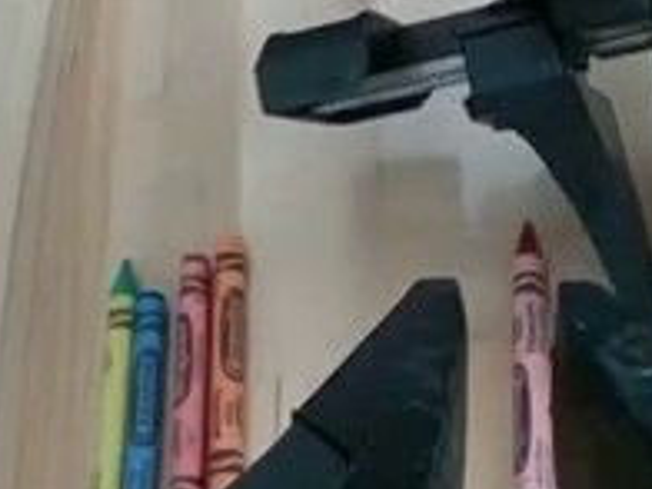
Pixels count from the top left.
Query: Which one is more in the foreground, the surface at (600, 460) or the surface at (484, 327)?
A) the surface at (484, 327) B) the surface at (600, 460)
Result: B
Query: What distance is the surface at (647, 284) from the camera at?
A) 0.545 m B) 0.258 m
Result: B
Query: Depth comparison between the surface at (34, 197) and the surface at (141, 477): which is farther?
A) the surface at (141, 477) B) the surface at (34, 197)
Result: B
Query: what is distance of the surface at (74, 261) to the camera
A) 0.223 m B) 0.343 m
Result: B
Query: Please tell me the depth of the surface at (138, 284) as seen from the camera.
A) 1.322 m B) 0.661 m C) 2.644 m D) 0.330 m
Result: D
